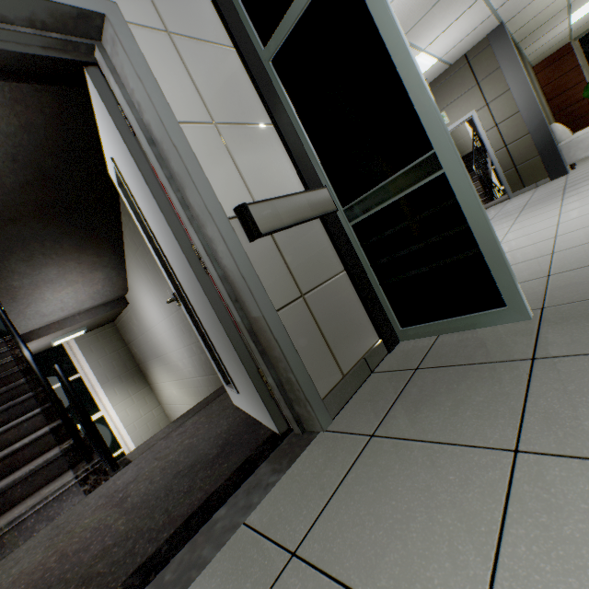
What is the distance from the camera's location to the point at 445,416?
1103mm

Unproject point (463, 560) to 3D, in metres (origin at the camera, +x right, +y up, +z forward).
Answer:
(0.37, -0.59, 0.65)

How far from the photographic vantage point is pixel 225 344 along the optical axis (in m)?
1.64

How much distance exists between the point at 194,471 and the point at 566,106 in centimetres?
1463

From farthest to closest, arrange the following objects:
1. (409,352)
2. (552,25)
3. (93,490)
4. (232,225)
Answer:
(552,25)
(93,490)
(409,352)
(232,225)

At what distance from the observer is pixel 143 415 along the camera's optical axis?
6301mm

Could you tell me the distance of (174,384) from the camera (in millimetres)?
5344

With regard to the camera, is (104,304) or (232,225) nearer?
(232,225)

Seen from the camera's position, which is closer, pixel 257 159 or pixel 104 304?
pixel 257 159

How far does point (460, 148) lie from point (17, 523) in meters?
15.3

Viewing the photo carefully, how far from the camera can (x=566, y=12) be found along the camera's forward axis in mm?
6945

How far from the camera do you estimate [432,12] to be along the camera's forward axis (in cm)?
444

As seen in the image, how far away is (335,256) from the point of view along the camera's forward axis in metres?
1.85

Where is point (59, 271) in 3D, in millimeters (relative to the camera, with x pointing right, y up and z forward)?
(-3105, 310, 3889)

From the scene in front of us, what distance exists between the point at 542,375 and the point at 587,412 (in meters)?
0.23

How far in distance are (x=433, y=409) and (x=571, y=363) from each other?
0.50 m

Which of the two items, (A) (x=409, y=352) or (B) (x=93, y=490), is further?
(B) (x=93, y=490)

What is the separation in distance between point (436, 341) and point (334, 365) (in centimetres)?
64

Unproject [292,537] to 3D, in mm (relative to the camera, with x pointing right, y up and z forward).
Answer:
(-7, -763, 923)

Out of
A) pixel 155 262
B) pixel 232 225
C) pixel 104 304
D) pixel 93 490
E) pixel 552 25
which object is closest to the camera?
pixel 232 225

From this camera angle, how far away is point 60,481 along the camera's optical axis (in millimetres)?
2094

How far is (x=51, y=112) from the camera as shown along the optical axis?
110 inches

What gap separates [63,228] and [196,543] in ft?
12.7
